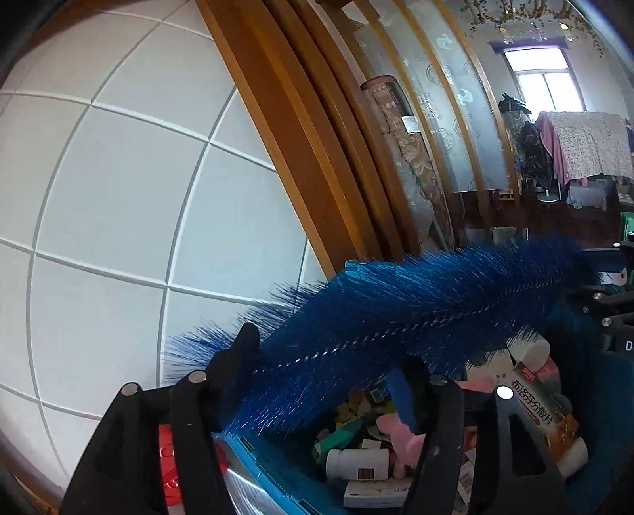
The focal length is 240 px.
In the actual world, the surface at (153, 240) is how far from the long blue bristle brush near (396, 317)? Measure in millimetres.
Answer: Close to 615 millimetres.
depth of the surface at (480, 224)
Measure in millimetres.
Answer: 1224 millimetres, roughly.
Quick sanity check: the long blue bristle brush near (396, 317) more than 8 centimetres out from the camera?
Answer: yes
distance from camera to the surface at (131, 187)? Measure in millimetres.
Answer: The surface at (131, 187) sits about 460 millimetres away.
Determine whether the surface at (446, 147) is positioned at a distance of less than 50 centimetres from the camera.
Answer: no
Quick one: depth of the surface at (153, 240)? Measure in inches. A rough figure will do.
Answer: About 20 inches from the camera.
